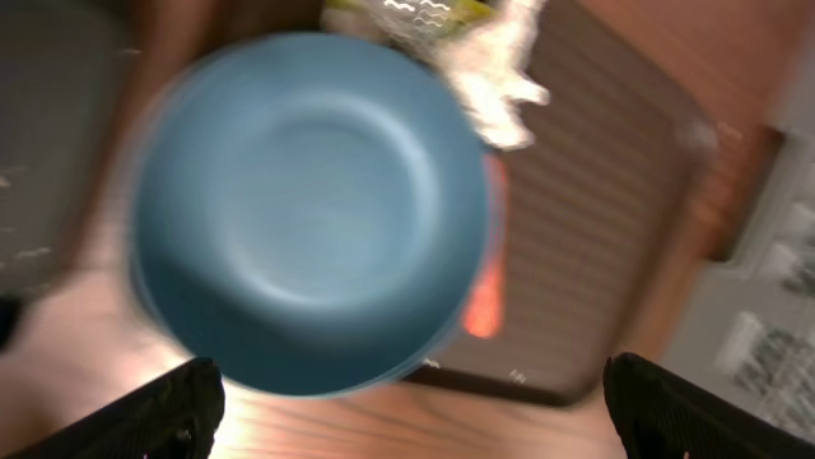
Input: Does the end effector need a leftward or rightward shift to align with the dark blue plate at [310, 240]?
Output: Left
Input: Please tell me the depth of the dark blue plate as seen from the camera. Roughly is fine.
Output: ~27 centimeters
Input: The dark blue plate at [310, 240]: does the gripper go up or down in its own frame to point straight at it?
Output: Down
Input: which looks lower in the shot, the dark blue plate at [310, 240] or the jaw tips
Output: The jaw tips
